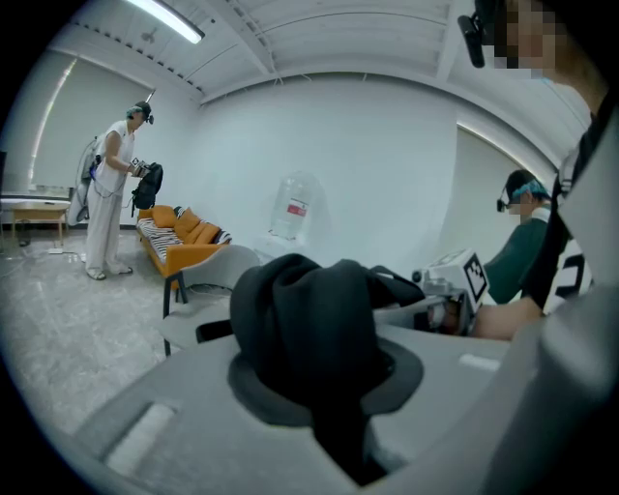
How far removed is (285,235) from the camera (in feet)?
3.60

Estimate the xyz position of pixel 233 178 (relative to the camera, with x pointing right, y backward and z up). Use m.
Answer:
(-0.938, -1.490, 0.787)

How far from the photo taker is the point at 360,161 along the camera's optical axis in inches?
41.69

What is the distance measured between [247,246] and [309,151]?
1109mm

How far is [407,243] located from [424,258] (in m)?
0.18

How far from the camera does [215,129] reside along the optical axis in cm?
167.6

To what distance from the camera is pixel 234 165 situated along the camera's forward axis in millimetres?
1492

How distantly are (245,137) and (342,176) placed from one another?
53.81 inches

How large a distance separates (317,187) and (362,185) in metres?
0.36

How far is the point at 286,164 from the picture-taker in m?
1.27

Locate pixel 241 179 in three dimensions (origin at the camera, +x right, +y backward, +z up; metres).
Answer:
(-0.812, -1.452, 0.743)

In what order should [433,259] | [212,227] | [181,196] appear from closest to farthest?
[433,259] < [212,227] < [181,196]

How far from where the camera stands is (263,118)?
4.517ft

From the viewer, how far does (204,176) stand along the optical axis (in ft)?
5.52

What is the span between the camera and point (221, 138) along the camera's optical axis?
160.3 centimetres

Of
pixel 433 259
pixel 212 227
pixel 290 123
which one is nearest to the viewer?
pixel 433 259

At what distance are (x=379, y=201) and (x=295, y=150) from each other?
2.983 ft

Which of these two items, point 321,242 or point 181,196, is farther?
point 181,196

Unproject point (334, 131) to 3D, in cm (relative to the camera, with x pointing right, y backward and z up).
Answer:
(18.0, -111.3, 103.6)

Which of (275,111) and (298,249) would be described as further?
(275,111)

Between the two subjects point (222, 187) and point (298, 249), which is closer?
point (298, 249)

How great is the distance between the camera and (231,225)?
1.49m

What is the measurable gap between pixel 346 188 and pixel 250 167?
3.558ft
